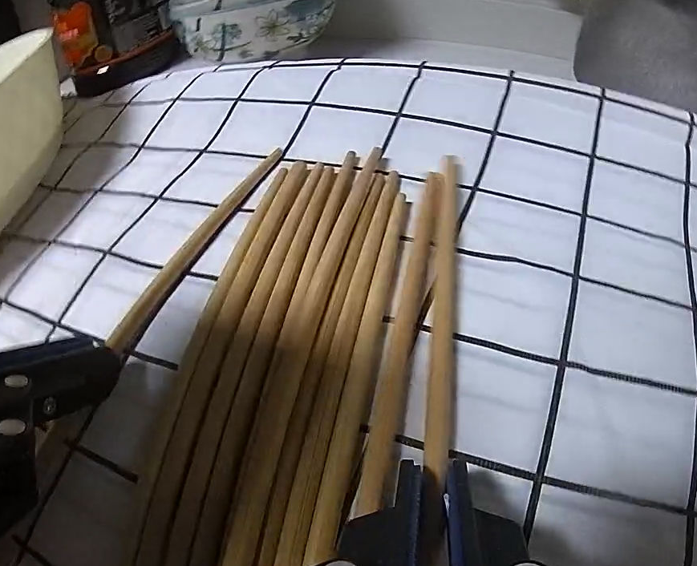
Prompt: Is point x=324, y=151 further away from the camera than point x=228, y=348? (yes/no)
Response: Yes.

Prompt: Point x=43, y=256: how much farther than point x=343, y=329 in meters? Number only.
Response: 0.058

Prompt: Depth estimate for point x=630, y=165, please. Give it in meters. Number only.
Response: 0.197

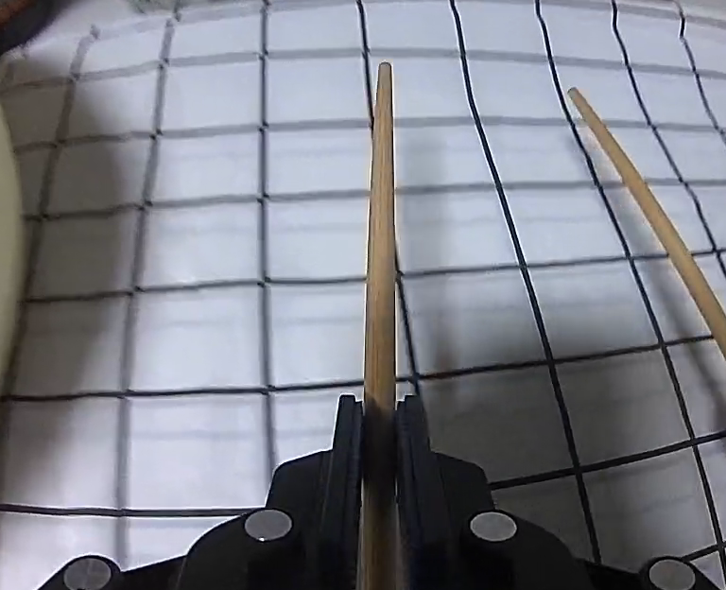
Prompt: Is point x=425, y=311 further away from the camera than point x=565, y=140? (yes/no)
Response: No.

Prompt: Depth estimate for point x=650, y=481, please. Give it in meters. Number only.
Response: 0.168

